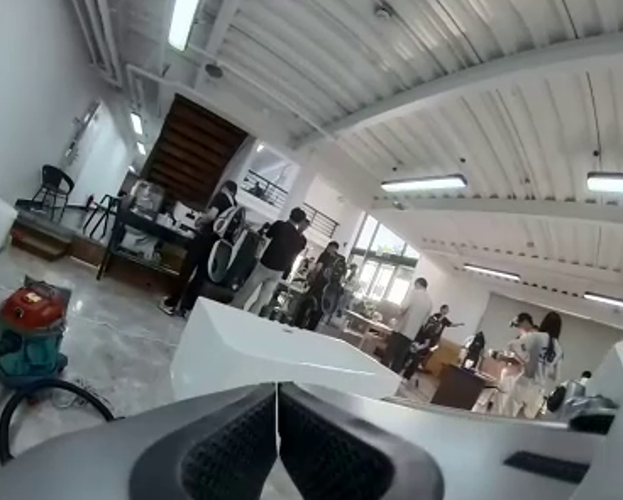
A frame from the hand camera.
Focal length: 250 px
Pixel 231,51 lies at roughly 2.35 meters from the camera.
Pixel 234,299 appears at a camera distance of 3.53 meters.
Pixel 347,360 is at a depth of 1.71 meters.
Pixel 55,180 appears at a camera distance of 2.45 meters.
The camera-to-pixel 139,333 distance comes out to 1.75 meters.
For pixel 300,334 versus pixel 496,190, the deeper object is pixel 496,190.
